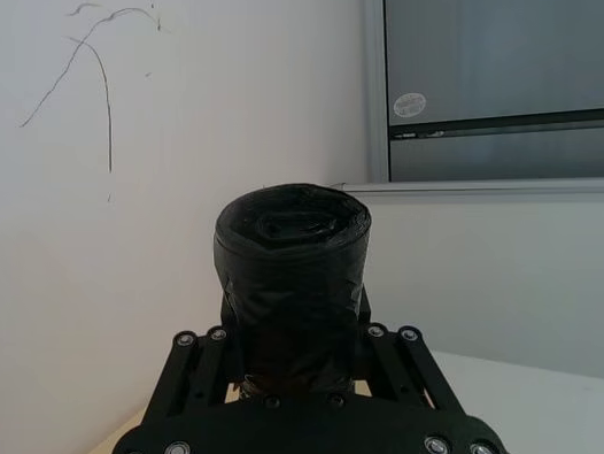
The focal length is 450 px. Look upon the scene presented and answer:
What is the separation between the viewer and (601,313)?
0.71 metres

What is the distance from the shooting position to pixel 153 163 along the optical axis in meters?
0.42

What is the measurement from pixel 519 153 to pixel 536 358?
19.17 inches

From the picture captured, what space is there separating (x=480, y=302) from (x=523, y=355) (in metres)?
0.11

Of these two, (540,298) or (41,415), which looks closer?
(41,415)

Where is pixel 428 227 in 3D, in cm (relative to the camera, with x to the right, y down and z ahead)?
(21.8, 0.0, 79.2)

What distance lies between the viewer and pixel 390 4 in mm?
1088

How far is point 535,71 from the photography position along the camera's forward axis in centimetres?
100.0

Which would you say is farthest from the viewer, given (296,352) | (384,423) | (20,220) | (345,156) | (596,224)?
(345,156)

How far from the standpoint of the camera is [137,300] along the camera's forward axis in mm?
432

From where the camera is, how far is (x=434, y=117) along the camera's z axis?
109.4 centimetres

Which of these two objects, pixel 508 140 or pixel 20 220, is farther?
pixel 508 140

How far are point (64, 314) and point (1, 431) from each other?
3.68 inches

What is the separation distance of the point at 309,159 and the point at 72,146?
1.557 feet

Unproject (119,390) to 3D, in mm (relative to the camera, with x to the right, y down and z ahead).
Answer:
(-175, 157, 420)

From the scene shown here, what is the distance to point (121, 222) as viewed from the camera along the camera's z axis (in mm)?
399

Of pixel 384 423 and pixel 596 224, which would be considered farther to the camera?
pixel 596 224

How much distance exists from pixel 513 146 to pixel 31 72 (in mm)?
998

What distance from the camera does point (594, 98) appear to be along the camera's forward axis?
967mm

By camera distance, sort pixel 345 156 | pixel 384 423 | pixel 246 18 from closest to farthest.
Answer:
1. pixel 384 423
2. pixel 246 18
3. pixel 345 156

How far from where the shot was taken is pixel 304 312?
141 mm

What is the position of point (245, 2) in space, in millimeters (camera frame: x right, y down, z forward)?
(-67, -264, 535)

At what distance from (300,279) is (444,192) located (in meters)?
0.69
